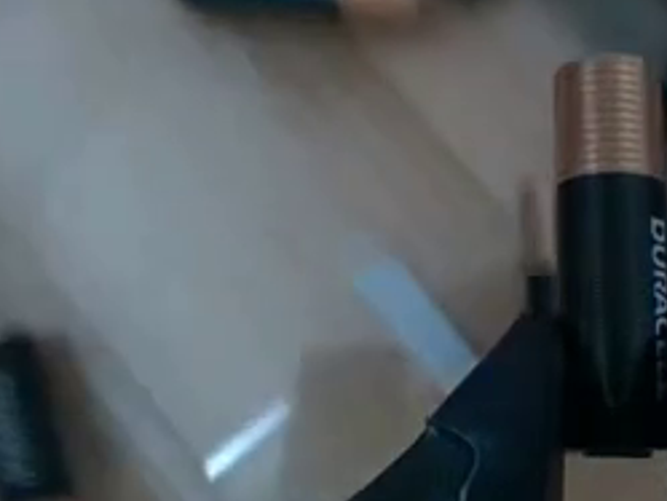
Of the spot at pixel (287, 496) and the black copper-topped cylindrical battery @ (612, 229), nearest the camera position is the black copper-topped cylindrical battery @ (612, 229).
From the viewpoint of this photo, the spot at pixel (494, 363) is 89 millimetres away.
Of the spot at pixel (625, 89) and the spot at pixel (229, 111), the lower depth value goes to the spot at pixel (625, 89).
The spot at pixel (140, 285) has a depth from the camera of 191 millimetres.
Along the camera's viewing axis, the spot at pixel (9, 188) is 200 millimetres out.
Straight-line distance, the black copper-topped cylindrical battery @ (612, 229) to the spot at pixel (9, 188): 143 millimetres.
